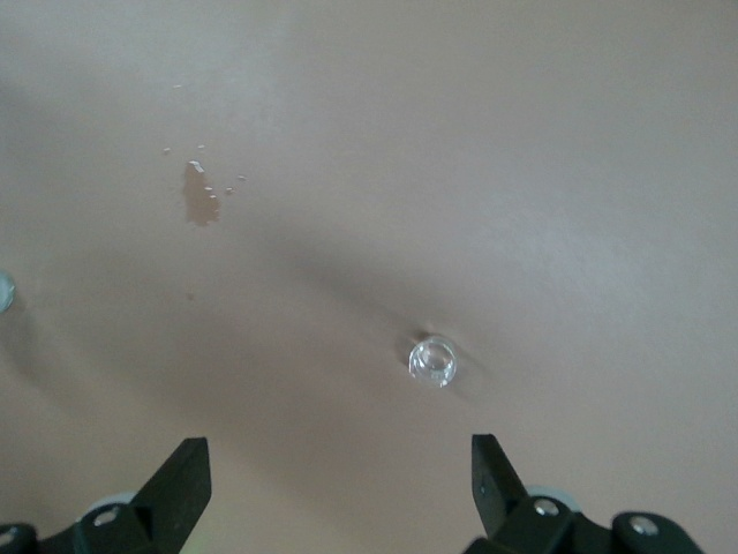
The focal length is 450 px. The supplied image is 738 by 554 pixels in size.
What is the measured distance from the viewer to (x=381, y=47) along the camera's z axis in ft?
1.759

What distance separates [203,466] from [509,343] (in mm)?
431

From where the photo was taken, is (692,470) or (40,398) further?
(40,398)

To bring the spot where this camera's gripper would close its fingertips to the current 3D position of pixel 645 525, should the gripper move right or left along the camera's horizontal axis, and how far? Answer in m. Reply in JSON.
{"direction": "right", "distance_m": 0.069}

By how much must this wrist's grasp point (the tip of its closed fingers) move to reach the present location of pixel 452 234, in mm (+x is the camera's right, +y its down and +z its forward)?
(106, -111, 363)

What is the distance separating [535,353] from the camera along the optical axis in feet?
1.673

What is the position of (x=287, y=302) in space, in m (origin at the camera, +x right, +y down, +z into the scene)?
(-0.109, 0.032, 0.583)

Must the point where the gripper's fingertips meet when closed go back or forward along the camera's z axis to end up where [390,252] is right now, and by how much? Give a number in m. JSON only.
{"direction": "forward", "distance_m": 0.382}

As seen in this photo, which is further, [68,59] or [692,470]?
[68,59]

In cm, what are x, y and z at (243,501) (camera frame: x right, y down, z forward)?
(-17.7, 30.9, 61.5)

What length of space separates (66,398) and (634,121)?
33.79 inches

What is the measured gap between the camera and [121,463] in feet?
2.175

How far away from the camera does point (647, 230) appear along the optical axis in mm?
475

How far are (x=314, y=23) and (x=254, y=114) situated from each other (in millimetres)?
136

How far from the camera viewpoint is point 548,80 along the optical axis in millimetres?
492

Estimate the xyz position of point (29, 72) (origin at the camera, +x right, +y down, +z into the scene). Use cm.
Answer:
(-51.7, -31.1, 66.8)

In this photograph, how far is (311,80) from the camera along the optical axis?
560mm

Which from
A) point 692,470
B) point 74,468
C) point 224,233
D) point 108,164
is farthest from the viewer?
point 74,468

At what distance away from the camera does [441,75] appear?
520mm

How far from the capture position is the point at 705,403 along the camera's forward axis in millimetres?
469

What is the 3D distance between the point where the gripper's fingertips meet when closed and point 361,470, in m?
0.446

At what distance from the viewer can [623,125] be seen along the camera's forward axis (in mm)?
476

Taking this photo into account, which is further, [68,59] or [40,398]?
[40,398]

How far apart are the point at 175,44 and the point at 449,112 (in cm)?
38.9

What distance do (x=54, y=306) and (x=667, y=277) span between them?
0.830 m

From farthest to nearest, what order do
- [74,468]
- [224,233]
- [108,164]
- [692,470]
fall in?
[74,468] > [108,164] > [224,233] > [692,470]

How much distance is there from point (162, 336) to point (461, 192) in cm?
45.8
